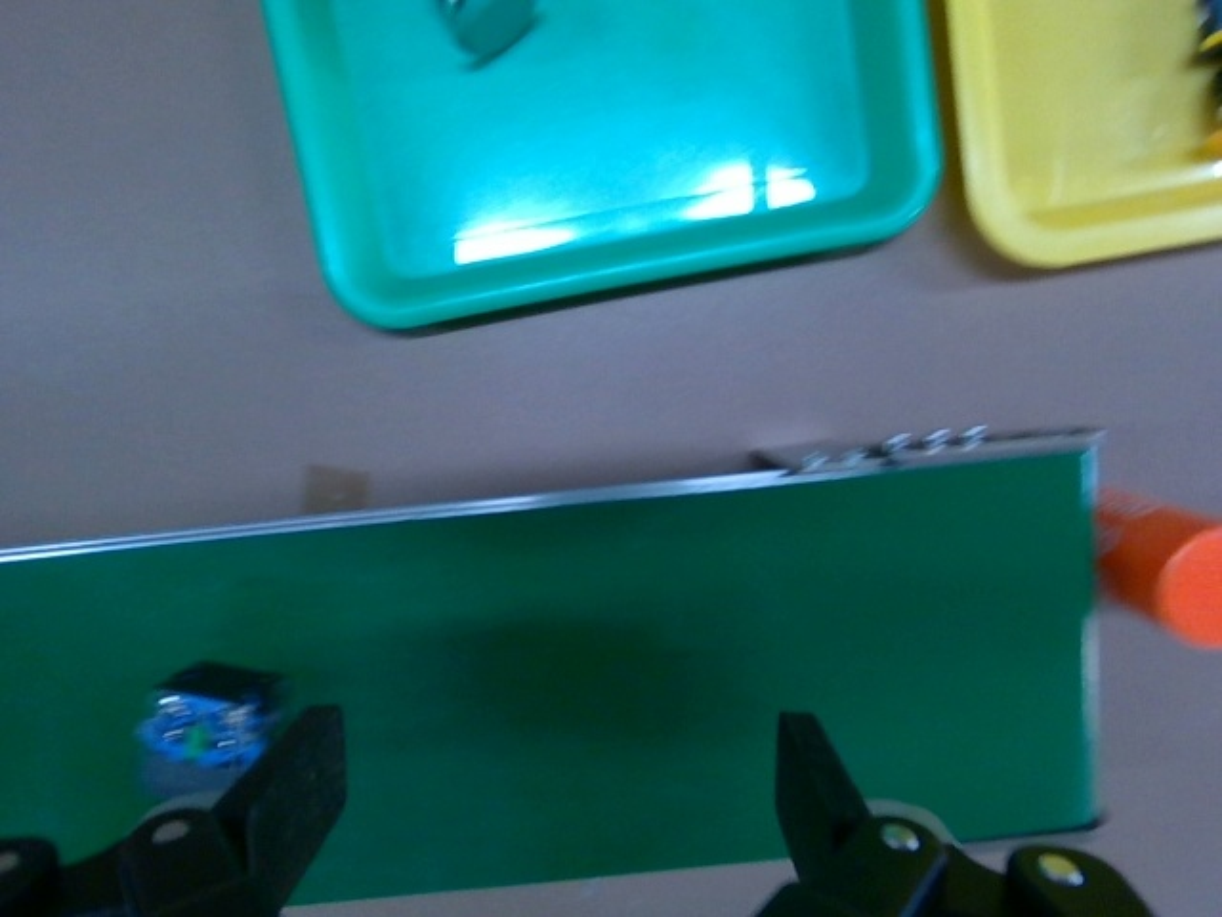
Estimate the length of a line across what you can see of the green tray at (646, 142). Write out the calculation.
True size ≈ 25.5 cm
Edges: (300, 164), (940, 164)
Size in the image = 940 - 300 = 640 px
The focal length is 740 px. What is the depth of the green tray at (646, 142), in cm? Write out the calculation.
Distance from the camera = focal length · true size / size in the image = 740 · 25.5 / 640 = 29.5 cm
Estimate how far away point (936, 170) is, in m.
0.29
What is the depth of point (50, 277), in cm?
32.2
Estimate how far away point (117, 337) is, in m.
0.33
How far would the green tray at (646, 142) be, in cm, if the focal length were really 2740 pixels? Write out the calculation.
Distance from the camera = focal length · true size / size in the image = 2740 · 25.5 / 640 = 109.2 cm
